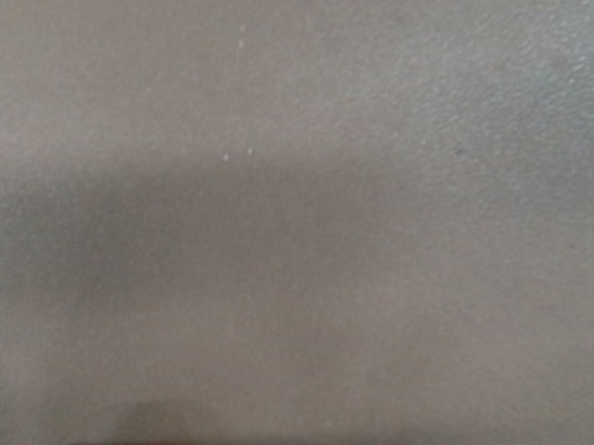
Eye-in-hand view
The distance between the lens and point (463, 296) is 15.2 cm.
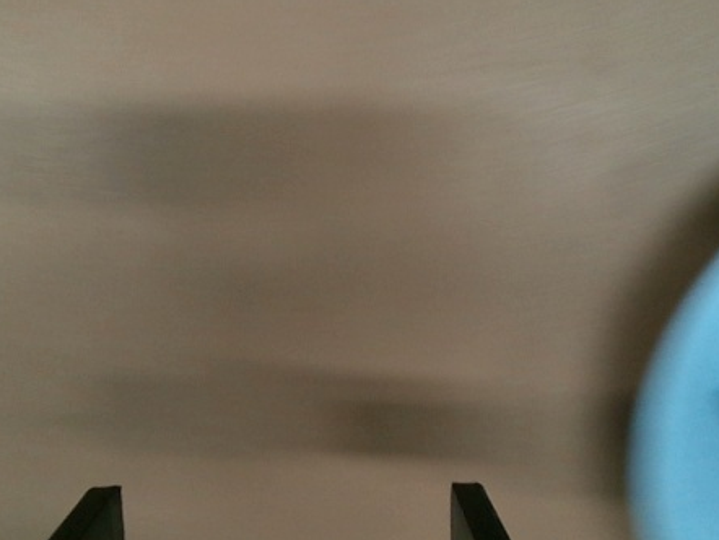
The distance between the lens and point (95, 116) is 19.9 cm.
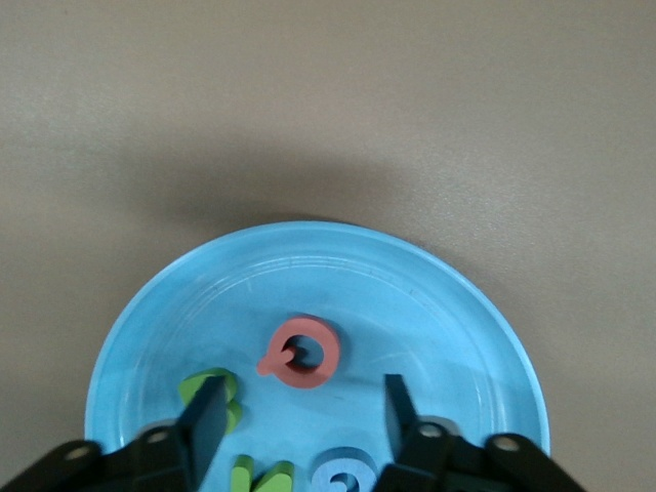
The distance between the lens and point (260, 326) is 18.1 cm.
